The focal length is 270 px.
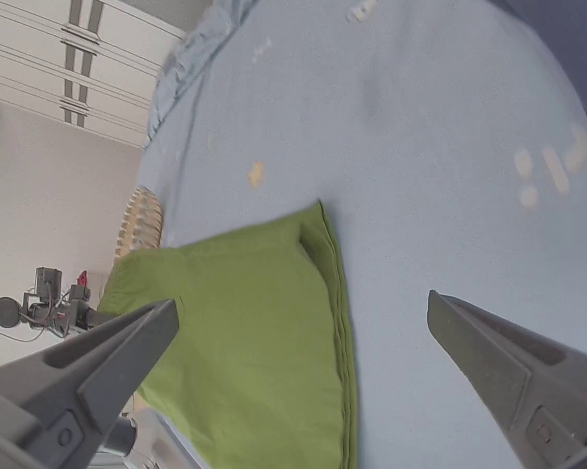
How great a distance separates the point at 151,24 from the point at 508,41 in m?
1.557

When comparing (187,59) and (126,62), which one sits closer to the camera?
(187,59)

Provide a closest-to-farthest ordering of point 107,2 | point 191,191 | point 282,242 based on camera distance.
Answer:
1. point 282,242
2. point 191,191
3. point 107,2

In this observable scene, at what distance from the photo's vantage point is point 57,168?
207.4 cm

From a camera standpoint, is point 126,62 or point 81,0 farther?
point 126,62

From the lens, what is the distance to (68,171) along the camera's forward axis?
7.034 ft

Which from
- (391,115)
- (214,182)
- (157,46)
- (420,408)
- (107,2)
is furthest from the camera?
(157,46)

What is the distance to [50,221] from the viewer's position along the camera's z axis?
226.5 centimetres

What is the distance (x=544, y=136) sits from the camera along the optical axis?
0.108m

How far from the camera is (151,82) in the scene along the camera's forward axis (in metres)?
1.445

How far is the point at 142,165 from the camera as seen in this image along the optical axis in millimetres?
1219

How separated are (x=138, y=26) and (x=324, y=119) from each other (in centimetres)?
146.5

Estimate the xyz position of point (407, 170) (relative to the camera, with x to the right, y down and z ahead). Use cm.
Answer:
(8.0, -4.2, 17.7)

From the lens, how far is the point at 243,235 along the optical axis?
12.49 inches

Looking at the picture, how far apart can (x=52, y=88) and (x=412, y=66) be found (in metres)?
2.417

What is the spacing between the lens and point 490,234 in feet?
0.434

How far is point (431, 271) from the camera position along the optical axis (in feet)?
0.522

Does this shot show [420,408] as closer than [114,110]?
Yes

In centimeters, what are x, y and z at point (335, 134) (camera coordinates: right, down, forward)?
(3.9, -9.1, 23.6)

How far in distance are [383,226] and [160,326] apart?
0.153 m

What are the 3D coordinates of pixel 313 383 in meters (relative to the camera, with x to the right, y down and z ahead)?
(0.015, 0.122, 0.213)

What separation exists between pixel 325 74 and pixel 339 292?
0.220 metres

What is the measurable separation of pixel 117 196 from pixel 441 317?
123.41 inches
